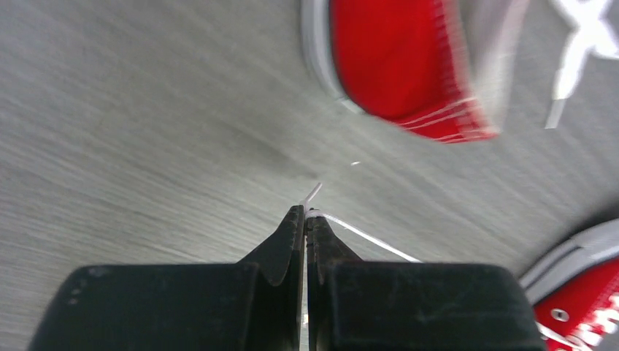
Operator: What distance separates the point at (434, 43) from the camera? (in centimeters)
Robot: Approximately 10.2 cm.
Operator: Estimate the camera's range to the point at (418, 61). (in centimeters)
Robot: Approximately 10.5 cm.
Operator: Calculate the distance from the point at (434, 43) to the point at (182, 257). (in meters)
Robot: Approximately 0.165 m.
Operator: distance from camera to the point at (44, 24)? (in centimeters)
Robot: Approximately 11.9 cm.
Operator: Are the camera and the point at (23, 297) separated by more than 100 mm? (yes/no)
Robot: Yes.
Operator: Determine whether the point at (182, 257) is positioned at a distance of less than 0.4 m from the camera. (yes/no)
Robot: Yes.
